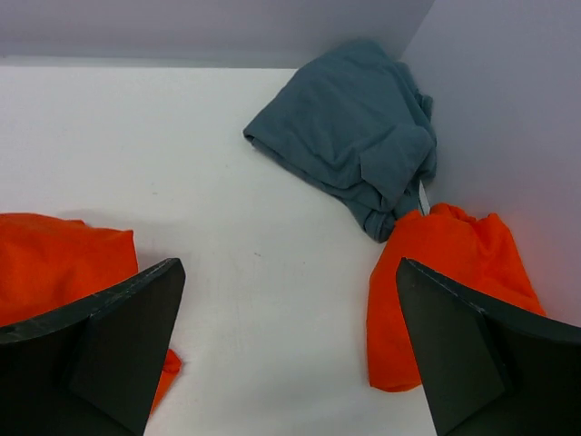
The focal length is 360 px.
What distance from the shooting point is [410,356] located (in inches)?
12.25

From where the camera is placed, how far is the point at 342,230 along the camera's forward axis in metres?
0.381

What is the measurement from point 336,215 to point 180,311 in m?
0.184

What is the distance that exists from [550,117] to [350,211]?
19.7 centimetres

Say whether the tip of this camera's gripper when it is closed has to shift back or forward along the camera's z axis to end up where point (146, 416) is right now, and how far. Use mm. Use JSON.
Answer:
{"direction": "back", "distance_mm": 36}

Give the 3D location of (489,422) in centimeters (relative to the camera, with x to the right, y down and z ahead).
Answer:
(4.6, 4.7, 8.0)

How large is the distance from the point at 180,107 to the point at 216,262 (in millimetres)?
186

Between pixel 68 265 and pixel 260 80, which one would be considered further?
pixel 260 80

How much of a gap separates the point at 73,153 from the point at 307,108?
247 mm

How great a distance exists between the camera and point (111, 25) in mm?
396

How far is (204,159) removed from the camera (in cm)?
38.3

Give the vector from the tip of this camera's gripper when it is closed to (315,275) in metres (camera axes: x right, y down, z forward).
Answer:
(0.028, 0.038, 0.206)

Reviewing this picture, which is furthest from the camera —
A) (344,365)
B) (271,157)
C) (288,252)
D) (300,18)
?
(300,18)

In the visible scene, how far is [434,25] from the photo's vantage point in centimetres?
43.9

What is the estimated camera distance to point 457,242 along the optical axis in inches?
12.88

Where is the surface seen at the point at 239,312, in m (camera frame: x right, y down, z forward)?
(-0.044, 0.088, 0.328)

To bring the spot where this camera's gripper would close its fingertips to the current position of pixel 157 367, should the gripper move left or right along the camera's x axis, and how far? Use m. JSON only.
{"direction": "left", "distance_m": 0.045}

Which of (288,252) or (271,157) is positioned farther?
(271,157)

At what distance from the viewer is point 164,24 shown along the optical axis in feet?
1.330

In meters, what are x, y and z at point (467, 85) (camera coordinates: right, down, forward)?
(0.201, -0.146, 0.397)

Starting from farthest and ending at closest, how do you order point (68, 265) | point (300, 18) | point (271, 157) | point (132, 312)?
point (300, 18) > point (271, 157) > point (68, 265) > point (132, 312)

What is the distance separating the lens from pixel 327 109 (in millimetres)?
399

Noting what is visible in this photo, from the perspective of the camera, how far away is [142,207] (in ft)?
1.147

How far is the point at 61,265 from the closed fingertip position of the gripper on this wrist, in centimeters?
15.8

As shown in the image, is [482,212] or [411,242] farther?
[482,212]

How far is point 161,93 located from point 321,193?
216 mm

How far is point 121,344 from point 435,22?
1.618 feet
